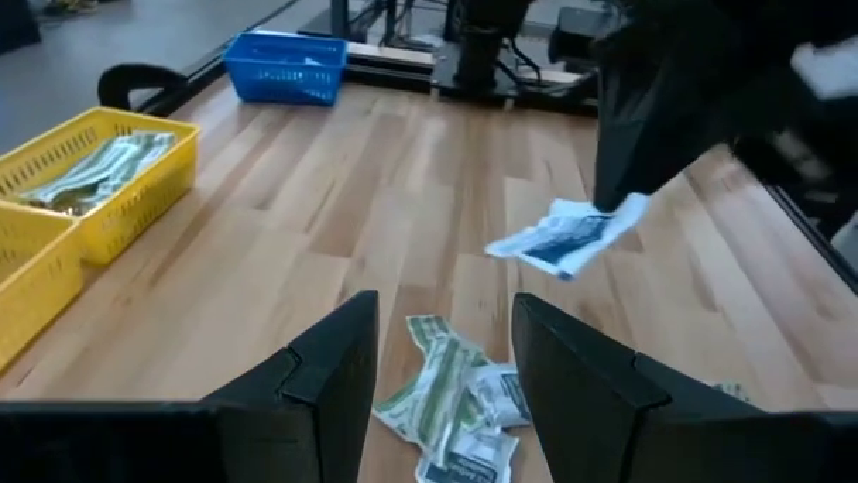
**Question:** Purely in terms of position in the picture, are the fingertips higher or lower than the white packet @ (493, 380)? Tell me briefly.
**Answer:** The fingertips are higher in the picture.

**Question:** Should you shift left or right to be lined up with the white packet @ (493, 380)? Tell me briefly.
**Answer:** Right for the white packet @ (493, 380).

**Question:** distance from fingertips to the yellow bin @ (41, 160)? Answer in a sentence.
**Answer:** I estimate 17.0 inches.

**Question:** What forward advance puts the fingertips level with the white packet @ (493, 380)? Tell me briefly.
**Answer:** Approx. 6.2 inches.

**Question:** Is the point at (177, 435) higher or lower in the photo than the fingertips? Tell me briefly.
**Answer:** In the photo, the point at (177, 435) appears lower than the fingertips.

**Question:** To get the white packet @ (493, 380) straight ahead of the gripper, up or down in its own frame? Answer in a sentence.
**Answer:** It's down.

